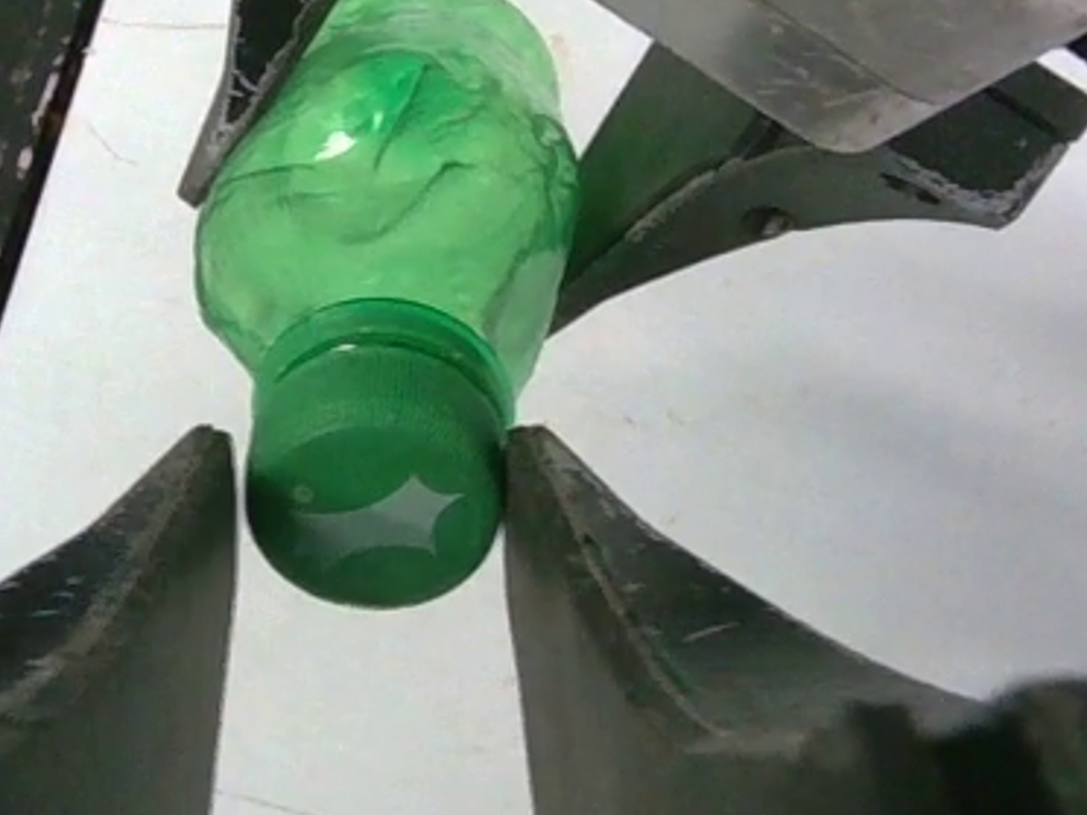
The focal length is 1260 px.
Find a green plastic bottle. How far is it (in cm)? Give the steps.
Position in the image: (390, 211)
Edges: (197, 240), (545, 330)
Span in the image = sqrt((545 - 197)**2 + (330 - 240)**2) = 359 px
Actual span ~ 5.3 cm
Distance from the camera = focal length * actual span / span in the image = 1260 * 5.3 / 359 = 18.6 cm
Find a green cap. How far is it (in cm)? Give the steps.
Position in the image: (381, 419)
Edges: (378, 328), (378, 606)
Span in the image = 606 - 328 = 278 px
Actual span ~ 3.1 cm
Distance from the camera = focal length * actual span / span in the image = 1260 * 3.1 / 278 = 14.1 cm
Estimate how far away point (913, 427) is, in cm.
48.7
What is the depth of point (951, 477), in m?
0.487
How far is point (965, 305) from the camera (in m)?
0.506
